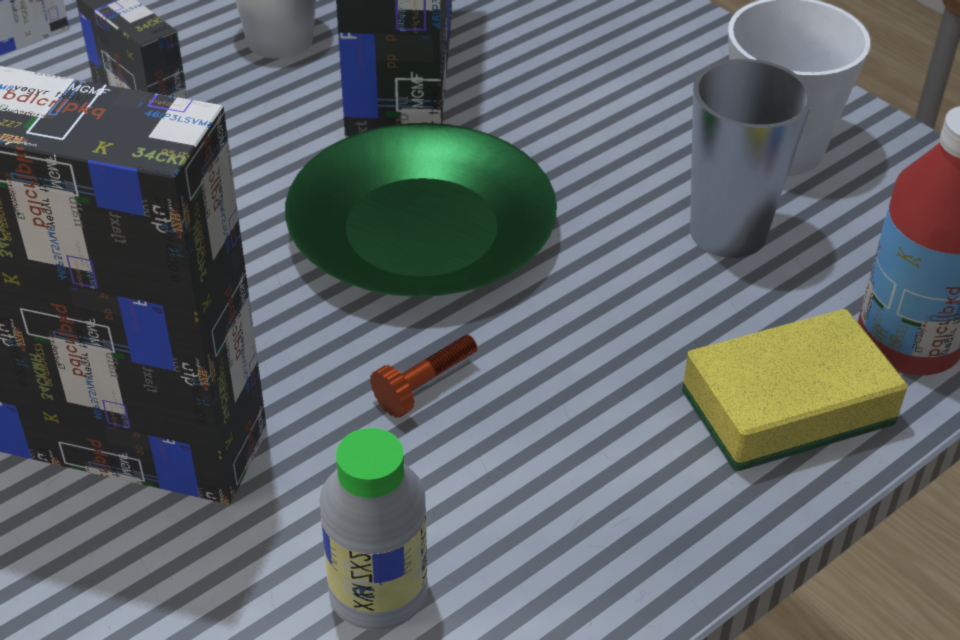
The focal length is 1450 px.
The straight-line distance between the bolt at (403, 384) and the sponge at (792, 389) is 8.2 inches.
By my estimate, the bolt at (403, 384) is 30.6 inches from the camera.
The vector from the plate at (420, 209) to the box at (131, 47) has a length of 8.3 inches.
Between the sponge at (792, 389) and the plate at (420, 209), the one that comes first in depth is the sponge.
